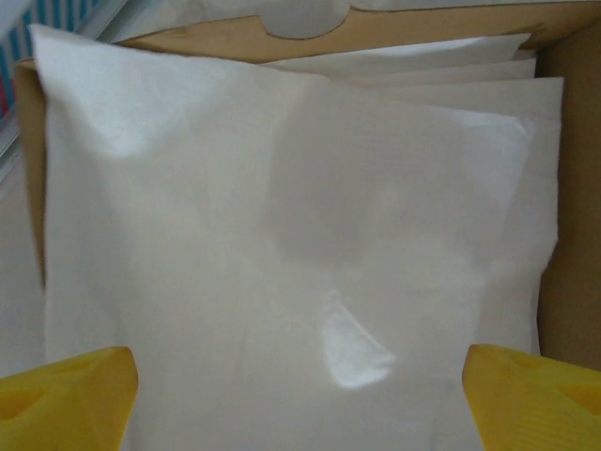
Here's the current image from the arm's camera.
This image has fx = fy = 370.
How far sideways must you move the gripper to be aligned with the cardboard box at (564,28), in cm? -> right by 9.8
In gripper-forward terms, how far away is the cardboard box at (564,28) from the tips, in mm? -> 83
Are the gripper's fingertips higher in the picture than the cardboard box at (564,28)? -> no
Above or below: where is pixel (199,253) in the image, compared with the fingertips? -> above
